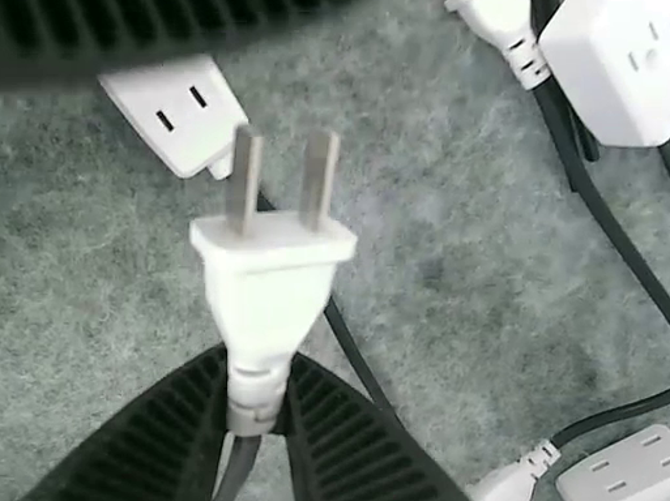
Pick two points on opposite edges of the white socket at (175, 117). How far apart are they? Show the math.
Real span ≈ 2.9 cm
Endpoints: (144, 141), (225, 79)
Apparent span = √((225 - 144)² + (141 - 79)²) = 102 px
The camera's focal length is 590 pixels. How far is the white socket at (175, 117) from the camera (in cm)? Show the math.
Distance = focal length × real span / apparent span = 590 × 2.9 / 102 = 16.8 cm
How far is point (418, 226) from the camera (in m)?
0.203
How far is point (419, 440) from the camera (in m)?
0.226
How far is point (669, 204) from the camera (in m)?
0.208
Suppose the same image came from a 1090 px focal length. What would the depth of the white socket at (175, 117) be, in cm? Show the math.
Distance = focal length × real span / apparent span = 1090 × 2.9 / 102 = 31.0 cm
